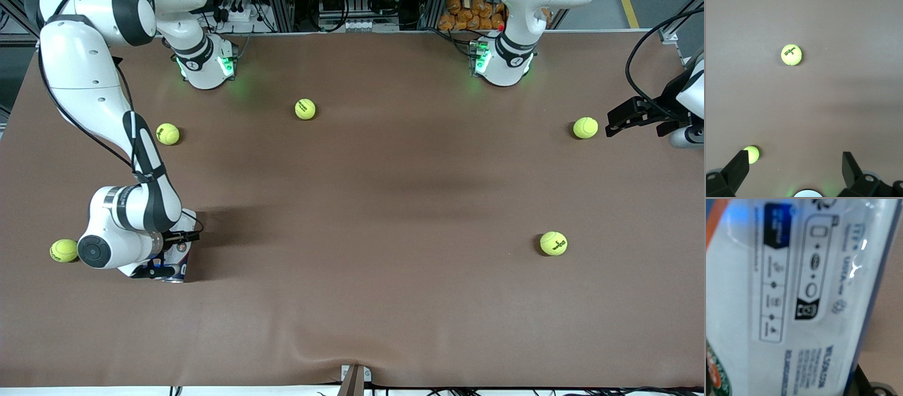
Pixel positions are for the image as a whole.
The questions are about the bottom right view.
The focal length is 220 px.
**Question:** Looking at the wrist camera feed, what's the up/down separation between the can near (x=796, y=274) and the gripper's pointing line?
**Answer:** 72 millimeters up.

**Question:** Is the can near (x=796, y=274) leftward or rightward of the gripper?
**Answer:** Right.

